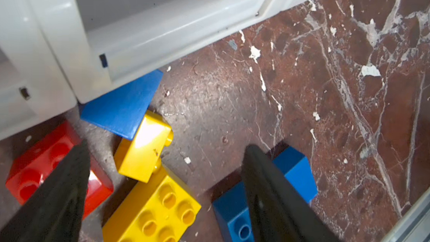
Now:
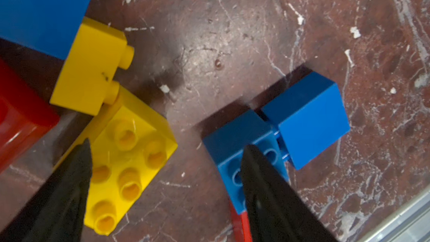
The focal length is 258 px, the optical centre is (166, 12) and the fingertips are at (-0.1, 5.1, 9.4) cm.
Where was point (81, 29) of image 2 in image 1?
[144, 119]
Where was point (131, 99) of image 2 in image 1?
[168, 169]
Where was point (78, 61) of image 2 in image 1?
[141, 141]
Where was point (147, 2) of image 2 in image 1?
[180, 95]
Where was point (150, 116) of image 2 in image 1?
[180, 182]
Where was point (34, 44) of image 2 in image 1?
[115, 129]
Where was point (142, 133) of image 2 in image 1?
[180, 196]
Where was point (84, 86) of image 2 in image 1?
[143, 160]
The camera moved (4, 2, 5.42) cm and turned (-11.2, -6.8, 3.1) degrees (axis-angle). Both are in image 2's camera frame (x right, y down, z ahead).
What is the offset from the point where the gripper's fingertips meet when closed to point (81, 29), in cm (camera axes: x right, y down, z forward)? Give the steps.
Same point in image 1: (144, 119)
Lens distortion: small
With the camera's turn undone = (144, 119) rotated by (11.2, 6.8, -3.1) degrees = (179, 64)
Parallax in x = 179 - 81 = 98 px
Pixels from centre = 179 - 166 = 13 px
Depth = (focal length * move right - pixels from centre * move ahead) / parallax = (258 * 4 - 13 * 5.42) / 98 = (1032 - 70.46) / 98 = 961.54 / 98 = 9.8 cm
Right of the camera = (x - centre x) * depth / focal length = (81 - 166) * 9.8 / 258 = -3.2 cm
Down from the camera = (y - centre y) * depth / focal length = (29 - 12) * 9.8 / 258 = 0.6 cm
From the fingertips = (right, down, depth) - fingertips = (-3.2, 0.6, 9.8) - (-0.1, 5.1, 9.4) = (-3.1, -4.5, 0.4) cm
Between the fingers? no
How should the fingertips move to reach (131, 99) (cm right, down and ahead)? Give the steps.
Same point in image 1: (168, 169)
Lens distortion: small
With the camera's turn undone = (168, 169) rotated by (11.2, 6.8, -3.1) degrees = (204, 107)
Parallax in x = 204 - 131 = 73 px
Pixels from centre = 204 - 166 = 38 px
Depth = (focal length * move right - pixels from centre * move ahead) / parallax = (258 * 4 - 38 * 5.42) / 73 = (1032 - 205.96) / 73 = 826.04 / 73 = 11.3 cm
Right of the camera ~ -1.5 cm
Down from the camera ~ 3.5 cm
From the fingertips = (right, down, depth) - fingertips = (-1.5, 3.5, 11.3) - (-0.1, 5.1, 9.4) = (-1.4, -1.6, 1.9) cm
Between the fingers? no
